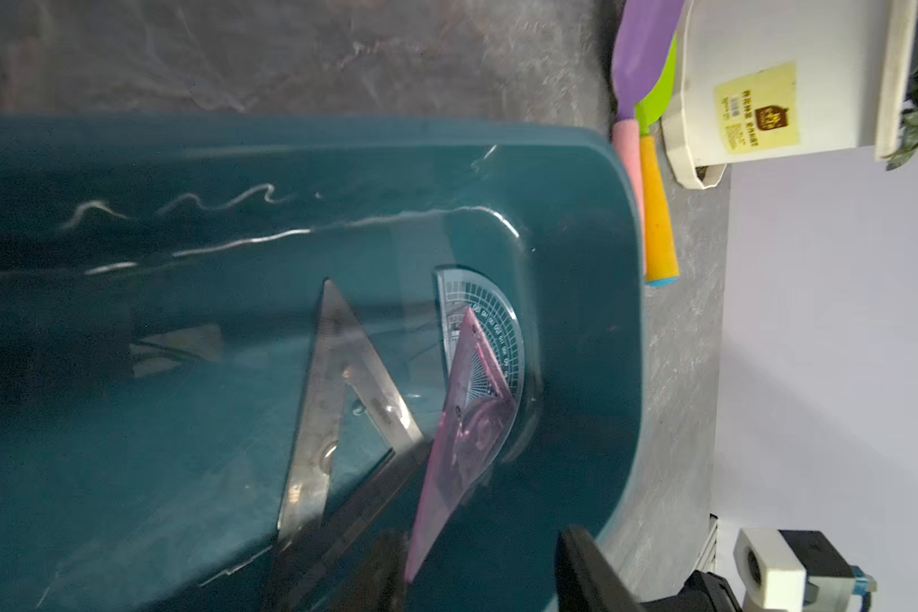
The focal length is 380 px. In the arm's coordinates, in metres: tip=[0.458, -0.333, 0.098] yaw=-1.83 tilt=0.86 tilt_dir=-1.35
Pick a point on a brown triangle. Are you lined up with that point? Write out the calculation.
Brown triangle: pixel (326, 421)
Going straight down, the gripper lands at: (338, 460)
Gap right in the picture ≈ -0.004 m
Gap up in the picture ≈ 0.015 m
Picture right, in the arm's axes = (cos(yaw), sin(yaw)) = (cos(-1.83), sin(-1.83)) = (-0.256, -0.967)
Picture up, in the arm's axes = (-sin(yaw), cos(yaw)) = (0.967, -0.256)
Move = gap right · picture right + gap up · picture up = -0.004 · (-0.256, -0.967) + 0.015 · (0.967, -0.256) = (0.016, 0.000) m
New position = tip + move = (0.458, -0.333) + (0.016, 0.000) = (0.474, -0.333) m
Length of the move = √(0.016² + 0.000²) = 0.016 m
Lined up (within 0.02 m)? 0.016 < 0.02, so yes
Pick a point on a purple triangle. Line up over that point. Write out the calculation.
Purple triangle: pixel (468, 446)
Going straight down, the gripper lands at: (338, 460)
Gap right in the picture ≈ 0.069 m
Gap up in the picture ≈ -0.015 m, ignoring height (the point only appears above the landing spot because of the viewpoint)
Picture right, in the arm's axes = (cos(yaw), sin(yaw)) = (cos(-1.83), sin(-1.83)) = (-0.256, -0.967)
Picture up, in the arm's axes = (-sin(yaw), cos(yaw)) = (0.967, -0.256)
Move = gap right · picture right + gap up · picture up = 0.069 · (-0.256, -0.967) + (-0.015) · (0.967, -0.256) = (-0.032, -0.063) m
New position = tip + move = (0.458, -0.333) + (-0.032, -0.063) = (0.426, -0.396) m
Length of the move = √((-0.032)² + (-0.063)²) = 0.071 m
Lined up to begin with (within 0.02 m)? 0.071 ≥ 0.02, so no
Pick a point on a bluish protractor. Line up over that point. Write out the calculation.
Bluish protractor: pixel (499, 317)
Going straight down, the gripper lands at: (338, 460)
Gap right in the picture ≈ 0.089 m
Gap up in the picture ≈ 0.046 m
Picture right, in the arm's axes = (cos(yaw), sin(yaw)) = (cos(-1.83), sin(-1.83)) = (-0.256, -0.967)
Picture up, in the arm's axes = (-sin(yaw), cos(yaw)) = (0.967, -0.256)
Move = gap right · picture right + gap up · picture up = 0.089 · (-0.256, -0.967) + 0.046 · (0.967, -0.256) = (0.022, -0.098) m
New position = tip + move = (0.458, -0.333) + (0.022, -0.098) = (0.480, -0.431) m
Length of the move = √(0.022² + (-0.098)²) = 0.100 m
Lined up to begin with (within 0.02 m)? 0.100 ≥ 0.02, so no
